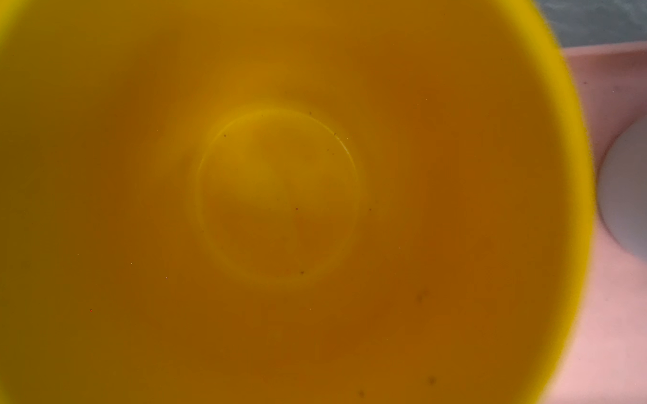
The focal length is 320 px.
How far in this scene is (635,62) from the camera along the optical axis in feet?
0.45

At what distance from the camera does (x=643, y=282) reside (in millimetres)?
144

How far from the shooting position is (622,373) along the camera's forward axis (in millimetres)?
145

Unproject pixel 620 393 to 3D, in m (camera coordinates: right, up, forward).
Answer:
(0.118, -0.072, 0.145)

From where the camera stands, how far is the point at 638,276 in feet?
0.47

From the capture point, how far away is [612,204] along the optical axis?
0.14 m

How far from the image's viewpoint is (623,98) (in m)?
0.14

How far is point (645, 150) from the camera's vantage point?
0.12 meters

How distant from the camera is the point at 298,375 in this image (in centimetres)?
8.3

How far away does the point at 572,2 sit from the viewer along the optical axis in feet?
0.47

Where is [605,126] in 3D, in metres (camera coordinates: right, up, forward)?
(0.111, 0.029, 0.142)
